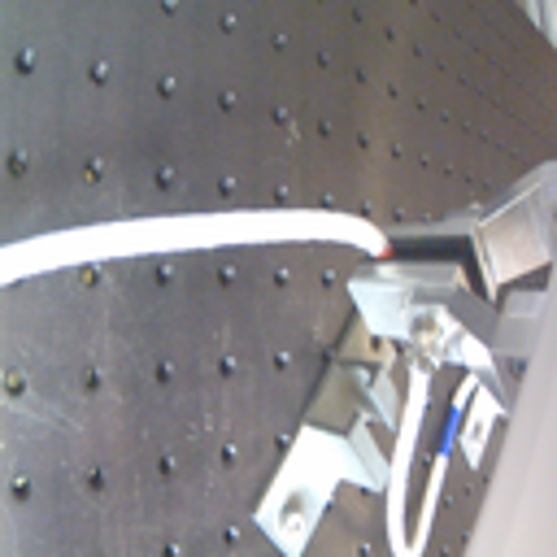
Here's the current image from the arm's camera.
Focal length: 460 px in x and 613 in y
The surface at (54, 406) lies at roughly 13 cm from the camera.
The estimated distance from the surface at (128, 102) to the surface at (241, 32) is 5 cm.
The camera sees the surface at (132, 258) at a depth of 14 cm.
Along the camera's viewing axis, the surface at (263, 332) is 17 cm out.
The surface at (241, 32) sits 17 cm from the camera.
From the viewpoint of this photo, the surface at (128, 102) is 14 cm away.
The segment joining the surface at (54, 406) and the surface at (263, 332) has a length of 8 cm.
